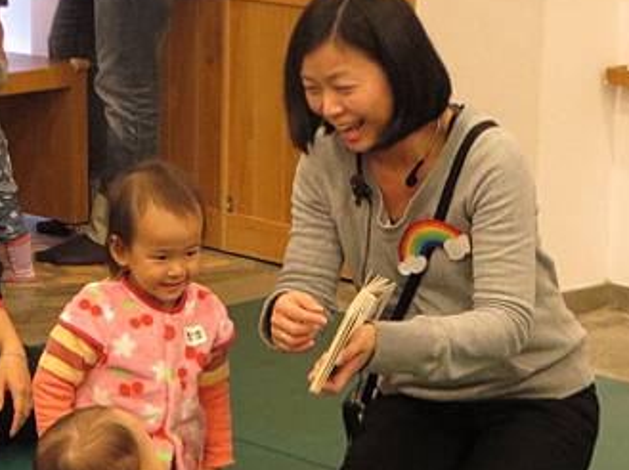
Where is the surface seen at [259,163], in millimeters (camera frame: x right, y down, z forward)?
(-150, -193, 5585)

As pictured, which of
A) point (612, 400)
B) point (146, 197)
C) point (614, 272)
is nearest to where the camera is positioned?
point (146, 197)

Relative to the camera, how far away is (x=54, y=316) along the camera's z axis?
501 centimetres

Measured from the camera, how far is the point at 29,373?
3.91 metres

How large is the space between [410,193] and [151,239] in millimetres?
449

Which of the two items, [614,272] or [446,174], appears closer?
[446,174]

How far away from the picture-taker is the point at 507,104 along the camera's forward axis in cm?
495

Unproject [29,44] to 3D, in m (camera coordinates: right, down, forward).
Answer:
(-0.94, -0.63, 6.84)

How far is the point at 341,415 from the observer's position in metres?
4.19

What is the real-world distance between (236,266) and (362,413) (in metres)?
2.07

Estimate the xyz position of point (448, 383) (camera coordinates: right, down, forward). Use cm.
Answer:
(22, 24, 337)

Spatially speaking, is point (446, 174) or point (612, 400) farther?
point (612, 400)

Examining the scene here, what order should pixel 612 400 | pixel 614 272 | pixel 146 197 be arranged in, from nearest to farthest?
pixel 146 197 < pixel 612 400 < pixel 614 272

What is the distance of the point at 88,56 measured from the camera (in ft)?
19.3

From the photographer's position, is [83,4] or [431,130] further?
[83,4]

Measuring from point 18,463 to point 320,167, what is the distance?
930 millimetres

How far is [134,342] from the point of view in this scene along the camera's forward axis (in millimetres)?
3171

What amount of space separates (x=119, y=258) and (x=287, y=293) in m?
0.27

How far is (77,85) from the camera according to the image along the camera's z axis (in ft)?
19.3

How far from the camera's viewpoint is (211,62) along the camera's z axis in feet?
18.6

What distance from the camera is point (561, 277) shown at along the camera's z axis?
5.11 m

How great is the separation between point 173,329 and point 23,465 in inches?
31.4

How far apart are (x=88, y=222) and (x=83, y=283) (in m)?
0.64
